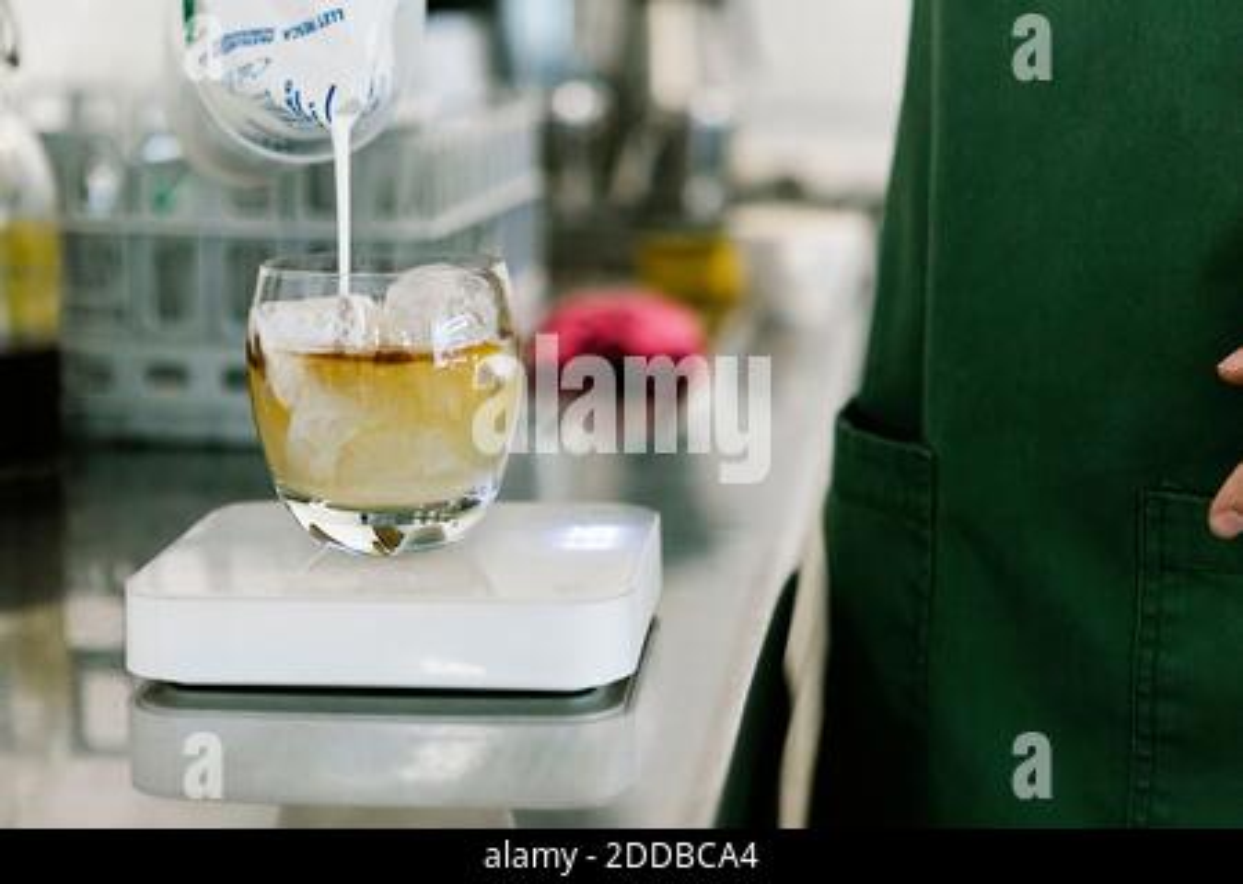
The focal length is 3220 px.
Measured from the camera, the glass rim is 109.6 centimetres away.
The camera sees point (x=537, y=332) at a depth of 174.7 centimetres.
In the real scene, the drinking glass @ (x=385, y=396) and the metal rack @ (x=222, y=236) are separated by 47.0 centimetres, point to point.
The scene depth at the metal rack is 148.4 centimetres.
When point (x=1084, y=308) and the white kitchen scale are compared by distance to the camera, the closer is the white kitchen scale.
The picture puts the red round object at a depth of 168.6 centimetres.
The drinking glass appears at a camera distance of 103.3 centimetres.
